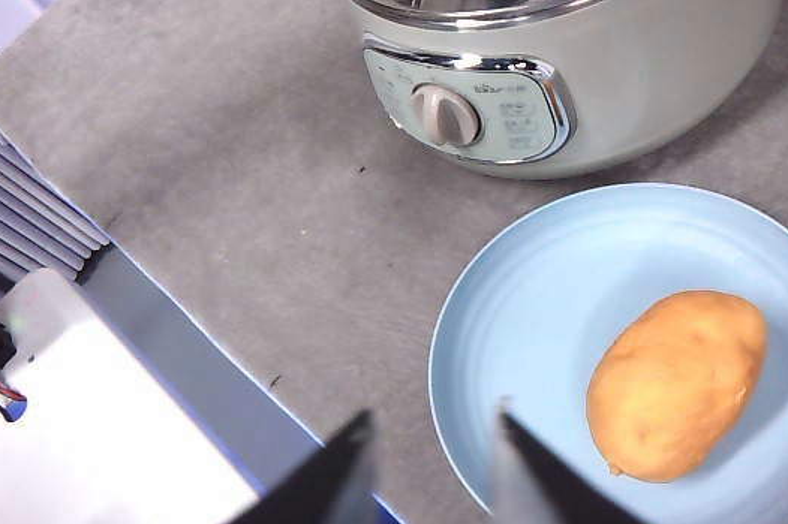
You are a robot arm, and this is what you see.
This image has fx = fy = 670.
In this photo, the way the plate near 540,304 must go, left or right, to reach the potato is right.
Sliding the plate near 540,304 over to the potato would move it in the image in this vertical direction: down.
